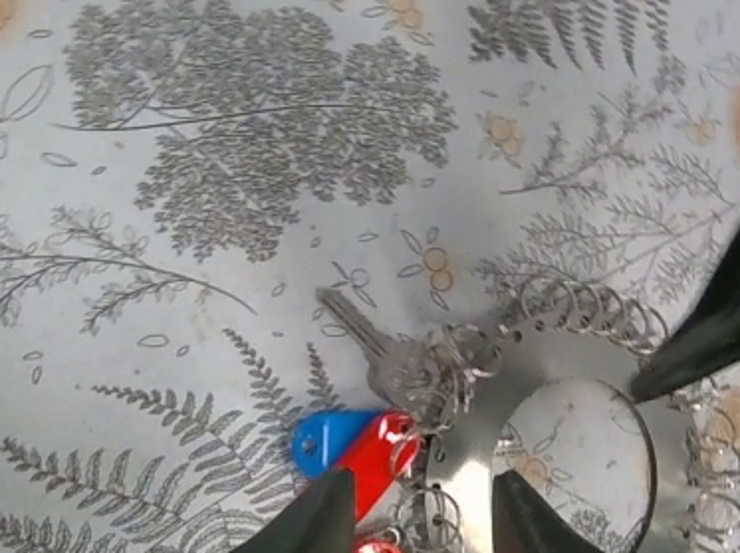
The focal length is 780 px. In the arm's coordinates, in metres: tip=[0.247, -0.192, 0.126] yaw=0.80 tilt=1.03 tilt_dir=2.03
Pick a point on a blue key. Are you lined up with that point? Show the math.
Blue key: pixel (324, 435)
Where the gripper would land if lowered vertically: (252, 464)
Gap right in the picture ≈ 0.021 m
Gap up in the picture ≈ 0.010 m
Picture right, in the arm's axes = (cos(yaw), sin(yaw)) = (cos(0.80), sin(0.80)) = (0.697, 0.717)
Picture up, in the arm's axes = (-sin(yaw), cos(yaw)) = (-0.717, 0.697)
Move = gap right × picture right + gap up × picture up = 0.021 × (0.697, 0.717) + 0.010 × (-0.717, 0.697) = (0.007, 0.022) m
Goal = tip + move = (0.247, -0.192) + (0.007, 0.022) = (0.254, -0.170) m
Distance to move = √(0.007² + 0.022²) = 0.023 m
Lined up (within 0.02 m)? 0.023 ≥ 0.02, so no
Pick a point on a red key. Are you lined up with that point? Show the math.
Red key: pixel (373, 460)
Where the gripper would land if lowered vertically: (252, 464)
Gap right in the picture ≈ 0.038 m
Gap up in the picture ≈ 0.001 m
Picture right, in the arm's axes = (cos(yaw), sin(yaw)) = (cos(0.80), sin(0.80)) = (0.697, 0.717)
Picture up, in the arm's axes = (-sin(yaw), cos(yaw)) = (-0.717, 0.697)
Move = gap right × picture right + gap up × picture up = 0.038 × (0.697, 0.717) + 0.001 × (-0.717, 0.697) = (0.026, 0.028) m
Goal = tip + move = (0.247, -0.192) + (0.026, 0.028) = (0.273, -0.164) m
Distance to move = √(0.026² + 0.028²) = 0.038 m
Lined up (within 0.02 m)? 0.038 ≥ 0.02, so no
